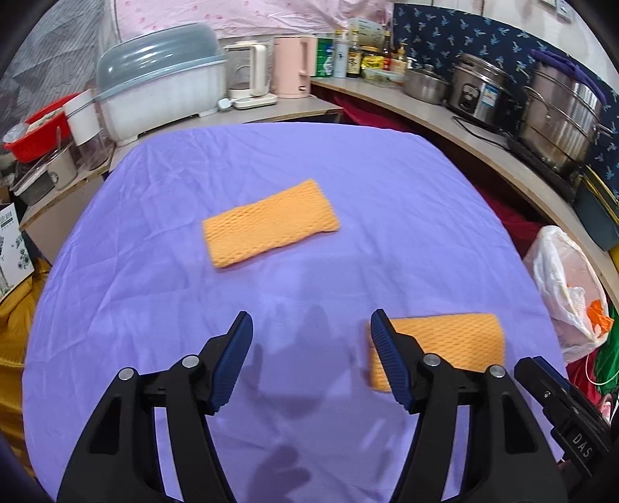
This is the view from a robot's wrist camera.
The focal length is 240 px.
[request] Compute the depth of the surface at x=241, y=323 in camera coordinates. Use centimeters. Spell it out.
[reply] Ten centimetres.
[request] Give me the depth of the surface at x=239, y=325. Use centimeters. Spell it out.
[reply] Ten centimetres.
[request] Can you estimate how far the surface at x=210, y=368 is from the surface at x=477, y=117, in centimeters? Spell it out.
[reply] Ninety-five centimetres.
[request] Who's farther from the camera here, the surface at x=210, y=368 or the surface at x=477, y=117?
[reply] The surface at x=477, y=117.
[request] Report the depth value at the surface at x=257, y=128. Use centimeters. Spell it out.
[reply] Forty-two centimetres.
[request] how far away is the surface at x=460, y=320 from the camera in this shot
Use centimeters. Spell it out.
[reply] Sixteen centimetres.
